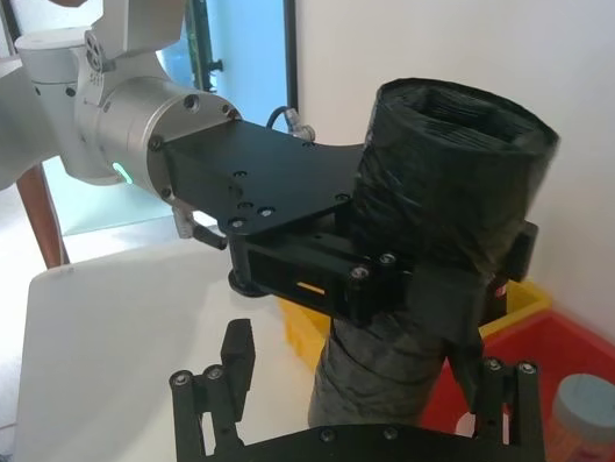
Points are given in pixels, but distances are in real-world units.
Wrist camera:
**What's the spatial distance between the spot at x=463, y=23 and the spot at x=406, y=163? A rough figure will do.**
Roughly 0.45 m in a straight line.

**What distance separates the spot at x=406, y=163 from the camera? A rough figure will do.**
Somewhere near 0.12 m.

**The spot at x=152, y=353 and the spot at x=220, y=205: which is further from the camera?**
I think the spot at x=152, y=353.

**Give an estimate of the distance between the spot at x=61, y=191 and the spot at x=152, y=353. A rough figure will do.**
Best guess: 2.10 m.

